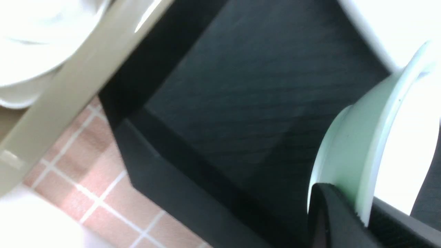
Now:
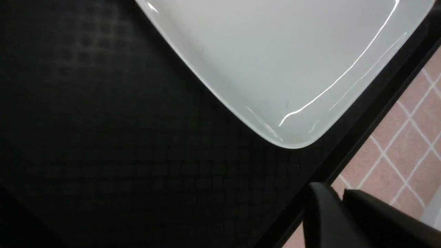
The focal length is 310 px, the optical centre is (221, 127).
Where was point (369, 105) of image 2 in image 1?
out of view
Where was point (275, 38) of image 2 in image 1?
out of view
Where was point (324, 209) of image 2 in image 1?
on the gripper
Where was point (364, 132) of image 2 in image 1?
out of view
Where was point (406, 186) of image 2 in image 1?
out of view
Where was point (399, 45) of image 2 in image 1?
out of view
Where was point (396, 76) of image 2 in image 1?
out of view
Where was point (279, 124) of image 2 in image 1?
out of view
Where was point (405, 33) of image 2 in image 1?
out of view
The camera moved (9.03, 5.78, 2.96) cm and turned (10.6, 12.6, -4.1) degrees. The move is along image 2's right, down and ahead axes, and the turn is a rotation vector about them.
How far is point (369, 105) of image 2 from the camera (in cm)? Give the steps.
In image 1: out of view, so can't triangulate
Estimated depth ≈ 28.4 cm
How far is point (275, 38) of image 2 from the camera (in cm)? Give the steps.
In image 1: out of view, so can't triangulate
Estimated depth ≈ 24.8 cm
